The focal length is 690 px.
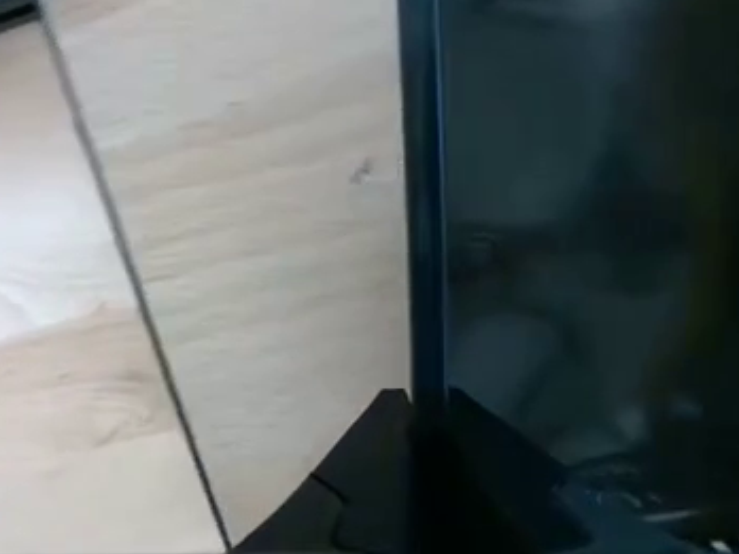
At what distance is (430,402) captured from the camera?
9.5 cm

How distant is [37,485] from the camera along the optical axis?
0.235m

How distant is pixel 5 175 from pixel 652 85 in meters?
0.194

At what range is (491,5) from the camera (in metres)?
0.156

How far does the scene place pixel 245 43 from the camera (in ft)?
0.498

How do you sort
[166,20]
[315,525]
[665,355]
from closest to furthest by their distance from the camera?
[315,525], [166,20], [665,355]

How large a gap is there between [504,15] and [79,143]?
138 mm

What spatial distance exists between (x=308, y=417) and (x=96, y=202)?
0.352 feet

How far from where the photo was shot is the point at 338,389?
0.541 feet

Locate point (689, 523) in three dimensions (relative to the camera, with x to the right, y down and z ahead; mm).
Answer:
(81, 62, 173)

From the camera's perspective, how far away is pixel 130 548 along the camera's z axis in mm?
234

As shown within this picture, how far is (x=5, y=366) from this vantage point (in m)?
0.230

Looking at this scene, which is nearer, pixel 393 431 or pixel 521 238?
pixel 393 431

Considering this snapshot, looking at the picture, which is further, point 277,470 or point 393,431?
point 277,470

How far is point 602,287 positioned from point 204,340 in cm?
9.7

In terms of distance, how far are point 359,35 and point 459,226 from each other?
4.7cm

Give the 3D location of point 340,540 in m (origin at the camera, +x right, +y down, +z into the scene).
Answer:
(-0.003, 0.024, 0.061)

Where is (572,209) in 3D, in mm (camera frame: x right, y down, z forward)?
(48, -16, 166)

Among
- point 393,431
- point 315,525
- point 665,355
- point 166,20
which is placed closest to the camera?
point 315,525

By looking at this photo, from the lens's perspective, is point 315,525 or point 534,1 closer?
point 315,525

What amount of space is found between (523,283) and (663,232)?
3.8 cm

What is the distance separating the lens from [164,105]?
15.5cm

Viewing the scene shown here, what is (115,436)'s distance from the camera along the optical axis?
22.9 centimetres
